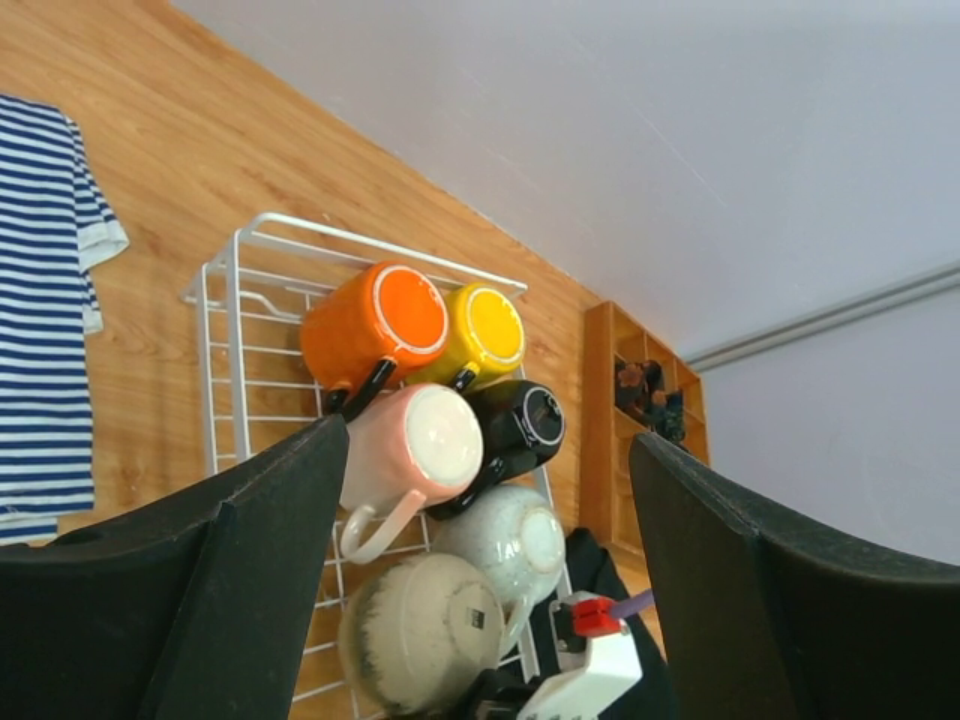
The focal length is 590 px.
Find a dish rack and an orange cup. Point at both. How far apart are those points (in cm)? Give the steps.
Dish rack: at (255, 363), depth ~ 46.9 cm
Orange cup: at (378, 329), depth ~ 40.1 cm
Gap across the image ~ 11.4 cm
Depth gap = 46.9 - 40.1 = 6.8 cm
Distance = sqrt(gap across the image**2 + depth gap**2) = sqrt(11.4**2 + 6.8**2) = 13.3 cm
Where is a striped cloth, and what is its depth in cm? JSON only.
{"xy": [62, 228], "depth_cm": 38.1}
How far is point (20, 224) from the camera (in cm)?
37.1
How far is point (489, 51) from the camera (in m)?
0.557
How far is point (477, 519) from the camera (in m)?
0.438
